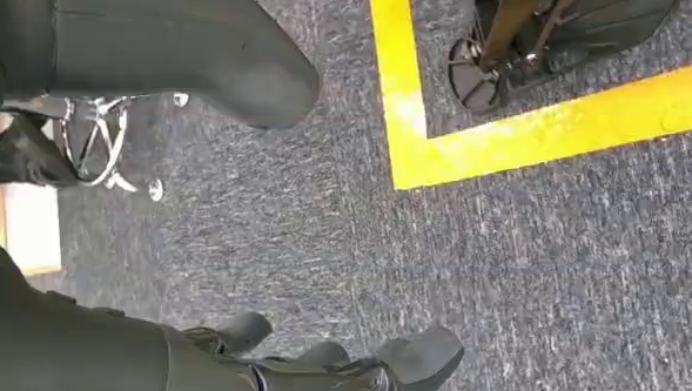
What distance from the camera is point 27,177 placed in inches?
39.94

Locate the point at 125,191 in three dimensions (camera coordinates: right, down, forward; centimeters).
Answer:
(-49.1, -0.7, 110.8)

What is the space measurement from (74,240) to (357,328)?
0.890 m

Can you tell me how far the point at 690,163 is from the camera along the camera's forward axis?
495 mm

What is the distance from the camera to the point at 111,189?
1.146 meters

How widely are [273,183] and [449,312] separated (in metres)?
0.358

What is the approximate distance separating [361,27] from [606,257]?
440 mm

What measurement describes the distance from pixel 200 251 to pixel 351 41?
47.2 cm

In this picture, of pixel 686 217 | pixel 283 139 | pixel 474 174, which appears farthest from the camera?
pixel 283 139

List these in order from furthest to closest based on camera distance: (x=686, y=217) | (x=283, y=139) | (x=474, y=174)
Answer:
(x=283, y=139) → (x=474, y=174) → (x=686, y=217)

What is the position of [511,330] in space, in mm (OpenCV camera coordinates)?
(192, 158, 590)

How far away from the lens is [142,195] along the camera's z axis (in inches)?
41.79

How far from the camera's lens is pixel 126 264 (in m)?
1.104

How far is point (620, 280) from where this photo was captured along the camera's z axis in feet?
1.717

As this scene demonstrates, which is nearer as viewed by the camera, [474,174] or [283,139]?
[474,174]

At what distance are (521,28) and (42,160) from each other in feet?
3.069

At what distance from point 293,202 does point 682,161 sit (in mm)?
510

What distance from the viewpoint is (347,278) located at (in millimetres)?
739

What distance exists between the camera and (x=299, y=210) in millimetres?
800

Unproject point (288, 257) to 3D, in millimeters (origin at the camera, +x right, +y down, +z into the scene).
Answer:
(-93, 101, 808)

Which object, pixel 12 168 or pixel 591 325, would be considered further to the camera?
pixel 12 168

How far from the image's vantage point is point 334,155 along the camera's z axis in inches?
29.92
